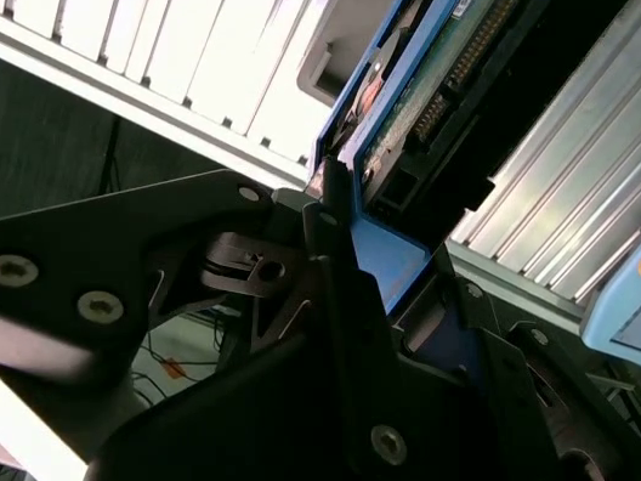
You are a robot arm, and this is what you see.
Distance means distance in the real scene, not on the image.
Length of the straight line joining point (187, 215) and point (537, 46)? 3.5 inches
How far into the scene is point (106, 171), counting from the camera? 48.0 inches
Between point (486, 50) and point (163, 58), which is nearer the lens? point (486, 50)
